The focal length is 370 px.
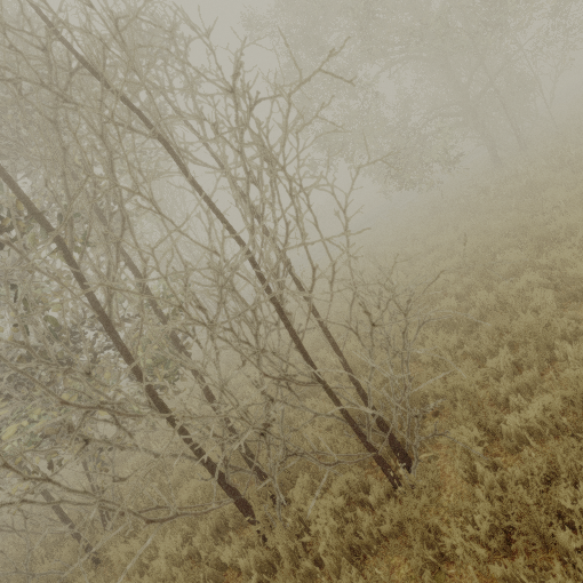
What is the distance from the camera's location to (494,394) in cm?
484

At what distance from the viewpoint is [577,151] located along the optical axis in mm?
10647

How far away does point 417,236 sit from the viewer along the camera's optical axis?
12890mm

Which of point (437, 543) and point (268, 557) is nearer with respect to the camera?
point (437, 543)

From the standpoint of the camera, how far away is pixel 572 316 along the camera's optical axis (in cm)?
521

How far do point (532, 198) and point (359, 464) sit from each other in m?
9.34

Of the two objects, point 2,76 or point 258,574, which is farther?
point 258,574

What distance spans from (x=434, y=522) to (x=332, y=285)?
2.65 m

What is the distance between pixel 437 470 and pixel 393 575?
4.34ft

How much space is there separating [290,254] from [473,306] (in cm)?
2615

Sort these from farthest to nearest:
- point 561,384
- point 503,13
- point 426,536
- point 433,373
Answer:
point 503,13 > point 433,373 > point 561,384 > point 426,536

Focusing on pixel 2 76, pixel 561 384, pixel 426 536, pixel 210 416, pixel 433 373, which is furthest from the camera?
pixel 433 373

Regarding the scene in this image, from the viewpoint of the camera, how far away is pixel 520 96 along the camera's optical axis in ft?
49.5

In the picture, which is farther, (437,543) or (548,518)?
(437,543)

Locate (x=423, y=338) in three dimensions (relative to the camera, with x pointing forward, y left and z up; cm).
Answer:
(686, -250, -87)

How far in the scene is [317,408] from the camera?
22.5ft

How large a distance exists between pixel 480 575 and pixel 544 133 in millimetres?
18382

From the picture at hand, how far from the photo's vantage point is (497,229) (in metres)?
8.51

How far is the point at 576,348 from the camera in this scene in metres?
4.37

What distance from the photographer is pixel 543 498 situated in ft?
10.6

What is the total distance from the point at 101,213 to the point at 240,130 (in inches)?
133

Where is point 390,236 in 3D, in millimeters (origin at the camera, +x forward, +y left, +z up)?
(15606, -4341, 2465)

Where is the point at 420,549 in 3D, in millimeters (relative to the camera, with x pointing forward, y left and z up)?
(3697, -1254, -2468)
